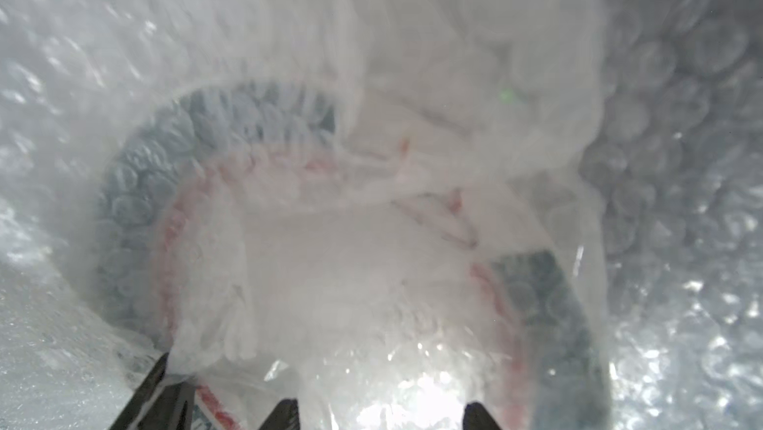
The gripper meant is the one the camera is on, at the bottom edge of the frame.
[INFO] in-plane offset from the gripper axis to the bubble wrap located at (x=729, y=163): 8.0 cm right, 6.5 cm up
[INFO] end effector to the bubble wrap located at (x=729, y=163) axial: 1.4 cm
